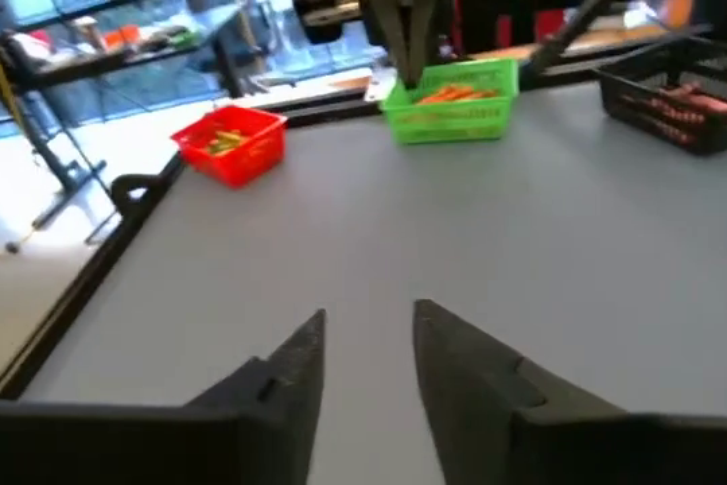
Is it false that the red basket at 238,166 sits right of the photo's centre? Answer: yes
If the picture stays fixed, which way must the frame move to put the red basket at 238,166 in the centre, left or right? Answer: left
